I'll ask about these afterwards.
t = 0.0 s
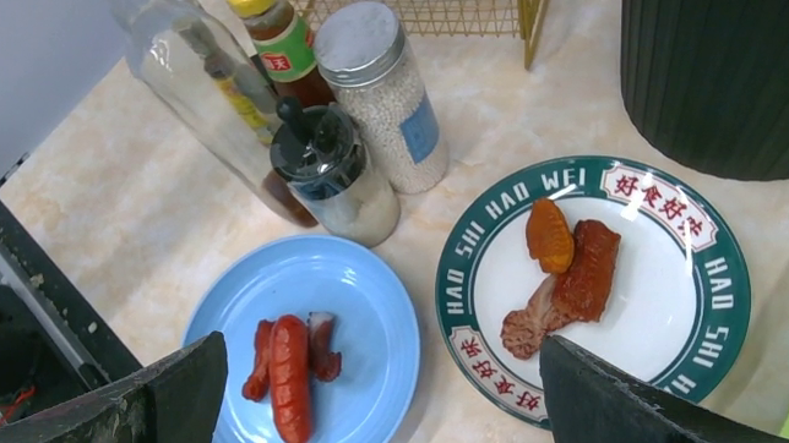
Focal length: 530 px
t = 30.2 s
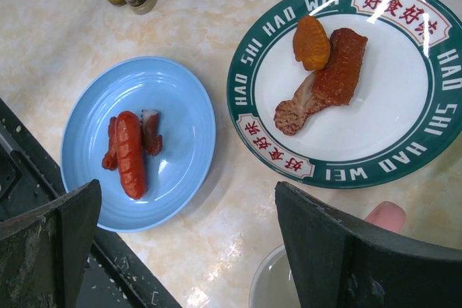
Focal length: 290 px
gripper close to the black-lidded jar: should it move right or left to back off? right
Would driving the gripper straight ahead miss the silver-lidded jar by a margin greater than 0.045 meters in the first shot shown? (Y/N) N
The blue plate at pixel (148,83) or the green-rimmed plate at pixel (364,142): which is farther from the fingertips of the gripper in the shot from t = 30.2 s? the blue plate
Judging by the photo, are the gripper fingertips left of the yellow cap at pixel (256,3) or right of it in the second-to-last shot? right
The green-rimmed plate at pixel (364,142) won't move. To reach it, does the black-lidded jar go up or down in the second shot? down
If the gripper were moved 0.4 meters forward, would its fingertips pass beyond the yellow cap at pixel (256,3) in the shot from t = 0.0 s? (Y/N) Y
